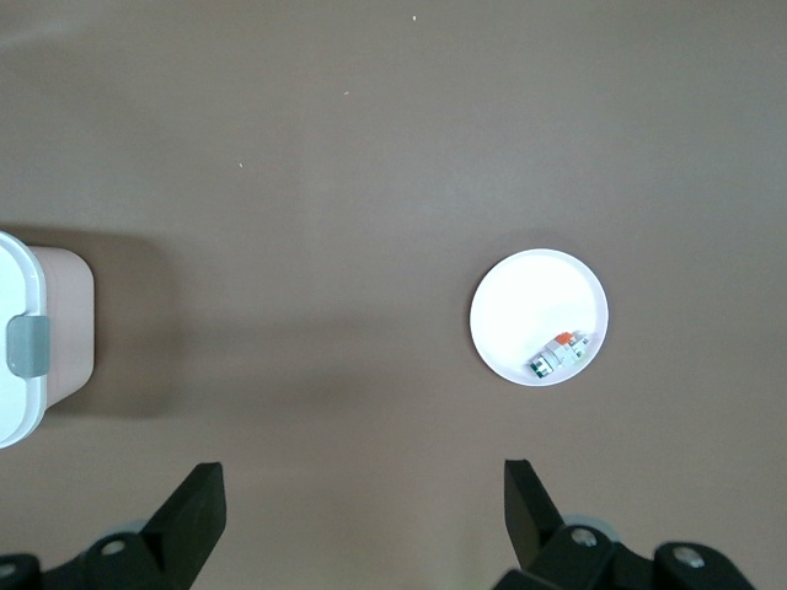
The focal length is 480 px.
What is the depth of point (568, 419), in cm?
66.3
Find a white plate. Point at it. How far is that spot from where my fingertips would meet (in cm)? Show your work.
Where the fingertips would meet: pixel (364, 470), depth ≈ 16.4 cm
White plate: pixel (539, 295), depth ≈ 64.1 cm
Forward = object depth - fingertip depth = 64.1 - 16.4 = 47.7 cm
Right of the fingertips ≈ 20.3 cm
Down from the fingertips ≈ -6.2 cm
Straight-line distance = √(forward² + right² + down²) = √(47.7² + 20.3² + (-6.2)²) = 52.2 cm
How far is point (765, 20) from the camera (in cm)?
61.1
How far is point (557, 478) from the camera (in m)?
0.67
